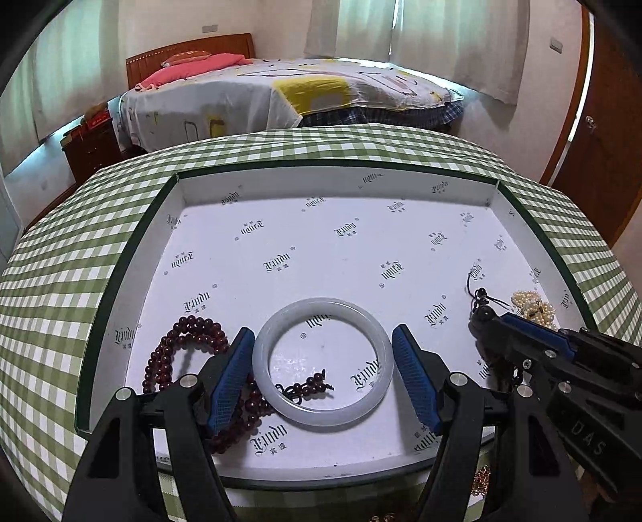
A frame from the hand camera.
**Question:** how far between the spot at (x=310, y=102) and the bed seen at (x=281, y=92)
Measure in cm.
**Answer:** Around 8.4 cm.

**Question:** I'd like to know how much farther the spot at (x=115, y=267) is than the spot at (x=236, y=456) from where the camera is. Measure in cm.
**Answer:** by 2.4 cm

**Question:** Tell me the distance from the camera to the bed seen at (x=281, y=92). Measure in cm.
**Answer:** Estimated at 37.9 cm.

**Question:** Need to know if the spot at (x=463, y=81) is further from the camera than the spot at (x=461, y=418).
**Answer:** Yes.

